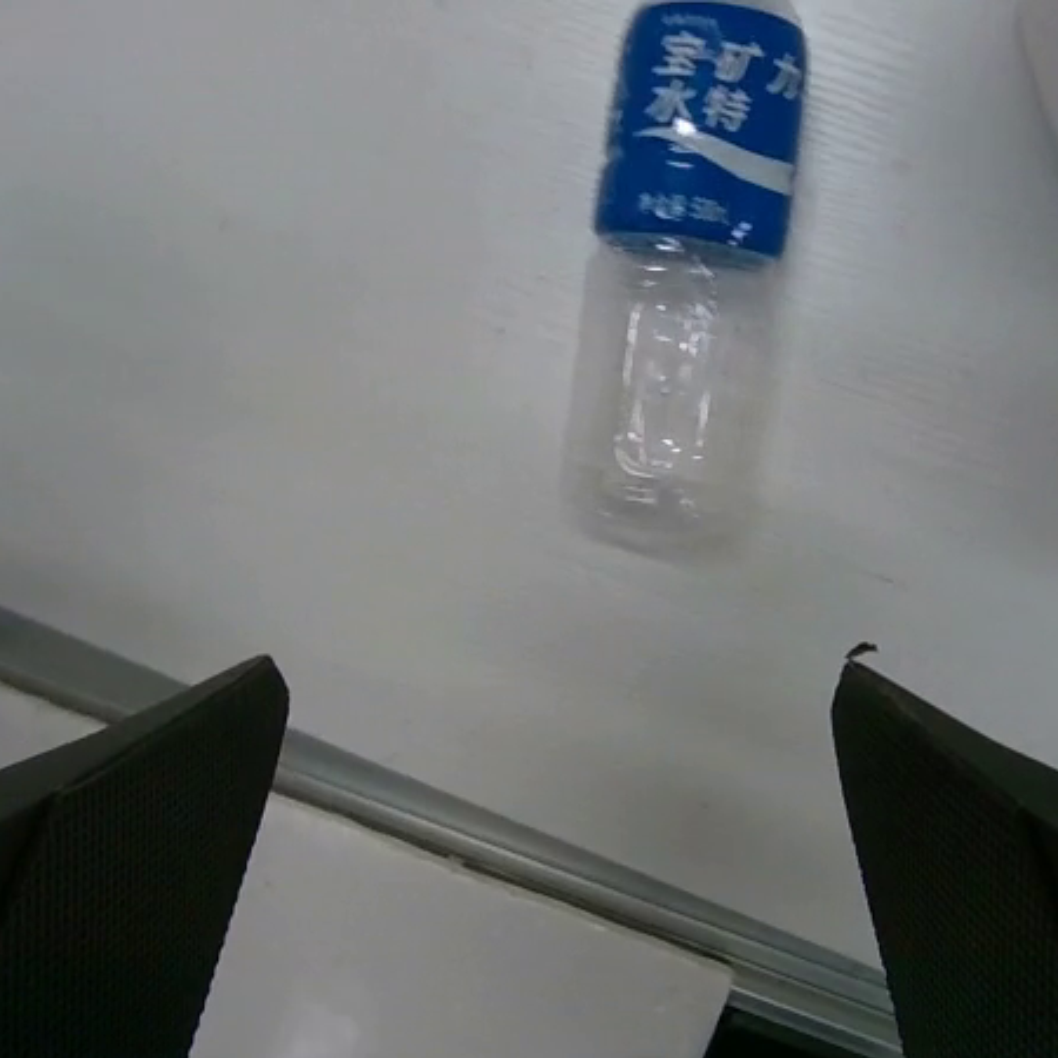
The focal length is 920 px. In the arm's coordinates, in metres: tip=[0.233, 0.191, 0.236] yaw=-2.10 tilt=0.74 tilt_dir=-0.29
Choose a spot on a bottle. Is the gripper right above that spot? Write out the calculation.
Bottle: pixel (706, 106)
Going straight down, the gripper lands at: (701, 528)
Gap right in the picture ~ 0.005 m
Gap up in the picture ~ 0.135 m
Picture right, in the arm's axes = (cos(yaw), sin(yaw)) = (cos(-2.10), sin(-2.10)) = (-0.505, -0.863)
Picture up, in the arm's axes = (-sin(yaw), cos(yaw)) = (0.863, -0.505)
Move = gap right * picture right + gap up * picture up = 0.005 * (-0.505, -0.863) + 0.135 * (0.863, -0.505) = (0.114, -0.072) m
Goal = tip + move = (0.233, 0.191) + (0.114, -0.072) = (0.347, 0.119) m
Distance to move = sqrt(0.114**2 + (-0.072)**2) = 0.135 m
Lined up (within 0.02 m)? 0.135 >= 0.02, so no
